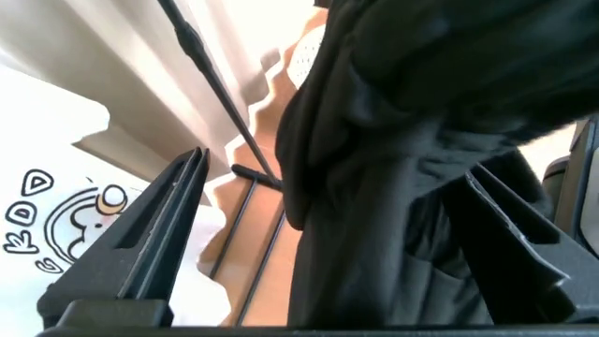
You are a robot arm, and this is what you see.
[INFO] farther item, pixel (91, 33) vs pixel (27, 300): Pixel (91, 33).
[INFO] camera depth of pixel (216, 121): 116.4cm.
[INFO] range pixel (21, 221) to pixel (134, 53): 45.3cm.
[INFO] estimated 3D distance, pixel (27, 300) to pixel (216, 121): 90.6cm.
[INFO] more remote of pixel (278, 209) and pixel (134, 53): Pixel (278, 209).
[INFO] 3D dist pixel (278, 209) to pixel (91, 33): 85.7cm.
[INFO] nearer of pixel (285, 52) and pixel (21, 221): Pixel (21, 221).
